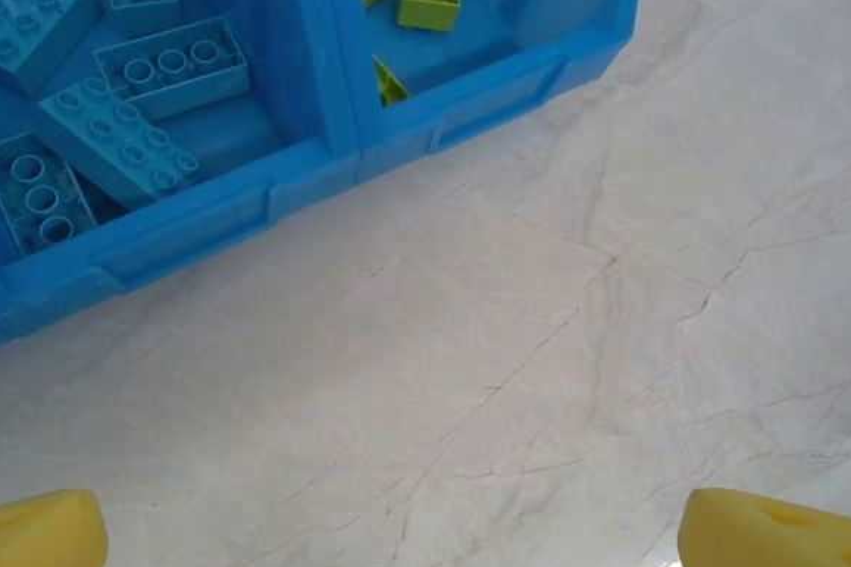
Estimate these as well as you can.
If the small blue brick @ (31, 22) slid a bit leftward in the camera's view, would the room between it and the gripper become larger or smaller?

larger

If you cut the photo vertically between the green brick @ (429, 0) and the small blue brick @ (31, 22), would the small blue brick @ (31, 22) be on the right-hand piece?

no

